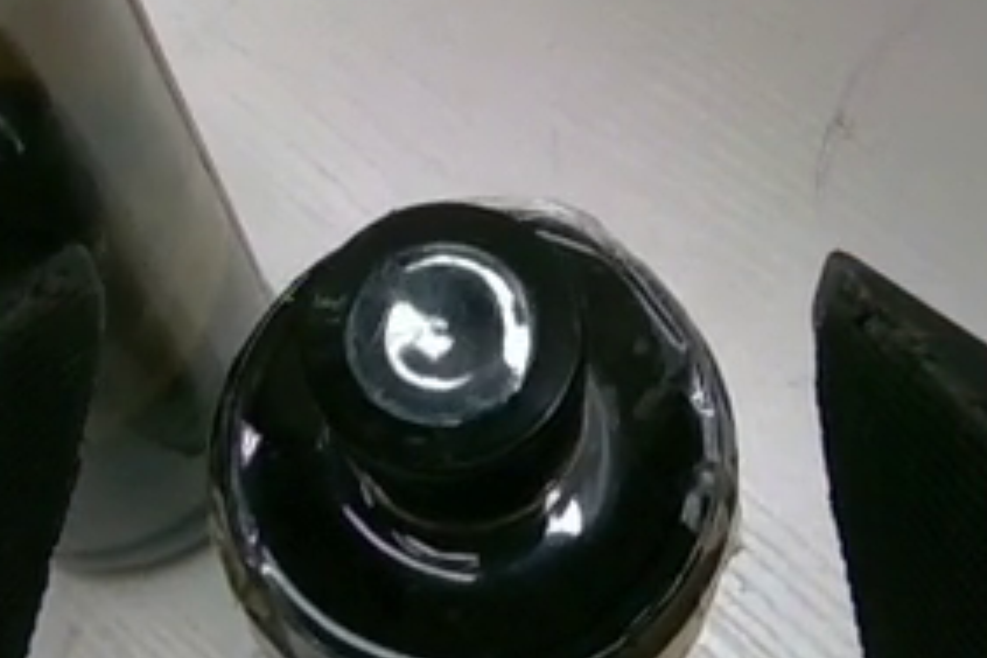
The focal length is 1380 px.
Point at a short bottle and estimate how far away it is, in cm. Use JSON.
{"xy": [477, 498], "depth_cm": 12.8}
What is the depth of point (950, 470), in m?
0.10
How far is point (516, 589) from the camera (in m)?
0.14
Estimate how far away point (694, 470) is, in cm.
14.4
